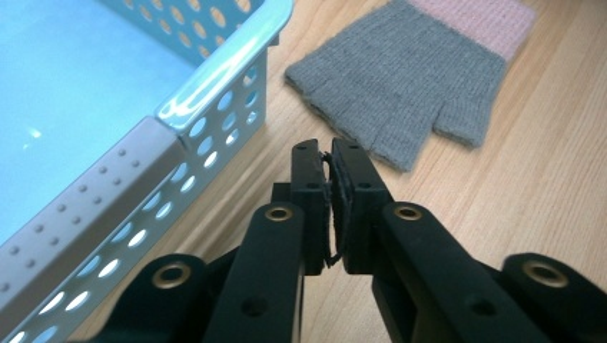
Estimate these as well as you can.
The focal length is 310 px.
Q1. How far off is point (73, 95) from whoever took this picture?
A1. 17.4 centimetres

Q2. Which is farther from the spot the photo was taken from, point (75, 329) or point (493, 19)?
A2. point (493, 19)

Q3. farther from camera: point (526, 22) or point (317, 313)?
A3. point (526, 22)

Q4. How much extra depth does point (125, 36) have over point (105, 192)?
A4. 11.8 centimetres

Q5. Estimate the true distance between point (526, 22) and point (73, 95).
A5. 28.1 centimetres

Q6. Report the point-to-point distance between point (317, 313) and point (105, 192).
A6. 10.5 centimetres

